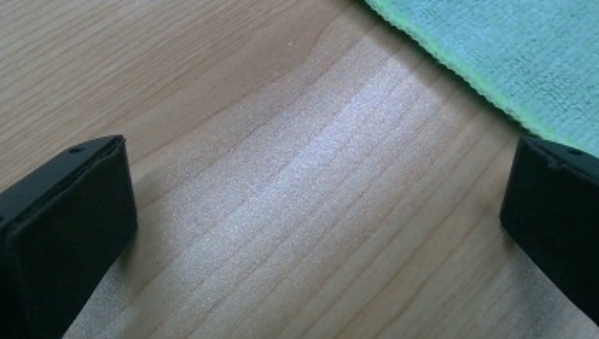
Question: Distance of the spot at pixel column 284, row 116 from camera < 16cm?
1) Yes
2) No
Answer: 1

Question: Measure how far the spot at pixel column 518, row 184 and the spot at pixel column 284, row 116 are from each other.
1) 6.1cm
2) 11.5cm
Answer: 1

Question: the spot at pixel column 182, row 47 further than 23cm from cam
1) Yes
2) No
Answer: 2

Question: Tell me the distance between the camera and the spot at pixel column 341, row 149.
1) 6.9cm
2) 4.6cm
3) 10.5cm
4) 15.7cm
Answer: 3

